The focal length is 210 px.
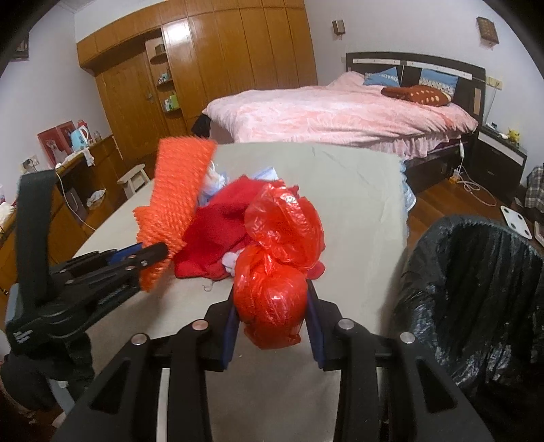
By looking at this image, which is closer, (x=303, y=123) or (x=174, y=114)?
(x=303, y=123)

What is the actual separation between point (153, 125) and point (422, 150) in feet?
12.24

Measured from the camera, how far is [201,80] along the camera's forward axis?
2315 millimetres

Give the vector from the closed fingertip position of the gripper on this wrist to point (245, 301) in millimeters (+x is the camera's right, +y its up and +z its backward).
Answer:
(-13, 5, 38)

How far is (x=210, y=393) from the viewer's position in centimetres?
12.4

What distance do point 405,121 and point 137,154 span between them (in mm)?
3873

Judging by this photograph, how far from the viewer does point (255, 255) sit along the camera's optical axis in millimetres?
104

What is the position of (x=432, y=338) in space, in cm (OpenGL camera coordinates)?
(11.0, -7.3, -9.7)

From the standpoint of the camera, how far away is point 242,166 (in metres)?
0.43

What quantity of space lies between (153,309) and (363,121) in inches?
34.86

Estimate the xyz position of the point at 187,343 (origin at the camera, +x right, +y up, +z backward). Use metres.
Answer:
(-0.031, -0.041, -0.064)

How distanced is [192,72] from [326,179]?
313.3 centimetres

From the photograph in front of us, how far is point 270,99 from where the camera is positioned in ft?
3.81

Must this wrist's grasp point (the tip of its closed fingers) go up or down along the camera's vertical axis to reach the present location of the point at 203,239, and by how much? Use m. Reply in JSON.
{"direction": "up", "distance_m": 0.029}

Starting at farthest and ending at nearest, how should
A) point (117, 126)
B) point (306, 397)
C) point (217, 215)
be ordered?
point (117, 126) → point (217, 215) → point (306, 397)

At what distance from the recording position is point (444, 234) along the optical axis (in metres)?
0.17

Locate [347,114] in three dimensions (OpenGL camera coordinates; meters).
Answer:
(0.300, 0.471, -0.702)

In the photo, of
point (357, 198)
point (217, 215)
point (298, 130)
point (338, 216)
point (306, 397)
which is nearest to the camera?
point (306, 397)

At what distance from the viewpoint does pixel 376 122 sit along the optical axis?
709mm

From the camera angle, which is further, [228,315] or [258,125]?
[258,125]

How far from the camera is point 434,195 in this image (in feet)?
3.36

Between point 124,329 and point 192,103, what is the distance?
3222 millimetres

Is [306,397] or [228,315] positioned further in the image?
[306,397]

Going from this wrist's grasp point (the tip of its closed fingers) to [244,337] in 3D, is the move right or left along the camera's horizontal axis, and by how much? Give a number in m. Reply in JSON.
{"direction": "left", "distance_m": 0.025}

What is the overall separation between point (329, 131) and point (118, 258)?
731mm

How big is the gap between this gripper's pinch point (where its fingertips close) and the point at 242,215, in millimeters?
93

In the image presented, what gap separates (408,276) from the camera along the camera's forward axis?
0.480 ft
